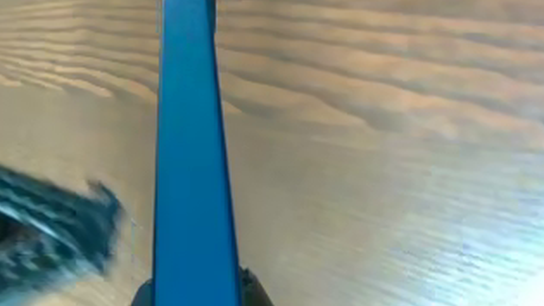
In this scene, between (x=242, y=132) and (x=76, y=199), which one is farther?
(x=242, y=132)

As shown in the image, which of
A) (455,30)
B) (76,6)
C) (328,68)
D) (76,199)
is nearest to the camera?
(76,199)

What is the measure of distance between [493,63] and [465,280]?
0.096 m

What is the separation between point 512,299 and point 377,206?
6.9 centimetres

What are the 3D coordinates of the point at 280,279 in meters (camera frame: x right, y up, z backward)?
(0.003, -0.073, -0.335)

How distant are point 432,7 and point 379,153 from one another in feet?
0.238

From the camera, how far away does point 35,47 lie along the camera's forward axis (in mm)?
503

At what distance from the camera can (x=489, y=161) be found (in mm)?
256

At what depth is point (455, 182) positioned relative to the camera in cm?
26.6

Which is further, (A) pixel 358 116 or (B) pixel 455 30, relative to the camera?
(A) pixel 358 116

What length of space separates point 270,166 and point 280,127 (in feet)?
0.081

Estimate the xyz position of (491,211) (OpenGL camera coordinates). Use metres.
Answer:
(0.091, -0.024, -0.257)

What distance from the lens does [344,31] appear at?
29.3 centimetres

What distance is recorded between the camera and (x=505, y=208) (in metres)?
0.254

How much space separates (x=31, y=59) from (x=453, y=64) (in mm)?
401

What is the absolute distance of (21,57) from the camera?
0.524 m

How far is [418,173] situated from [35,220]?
0.614ft

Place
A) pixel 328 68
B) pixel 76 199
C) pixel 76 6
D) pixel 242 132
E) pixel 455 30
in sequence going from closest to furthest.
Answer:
pixel 76 199
pixel 455 30
pixel 328 68
pixel 242 132
pixel 76 6

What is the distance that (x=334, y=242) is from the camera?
30.9 cm

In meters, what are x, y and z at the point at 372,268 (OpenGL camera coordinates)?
(0.048, -0.057, -0.297)

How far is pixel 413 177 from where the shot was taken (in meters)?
0.278

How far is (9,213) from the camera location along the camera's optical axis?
14.4 centimetres

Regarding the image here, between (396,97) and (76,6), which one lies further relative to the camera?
(76,6)
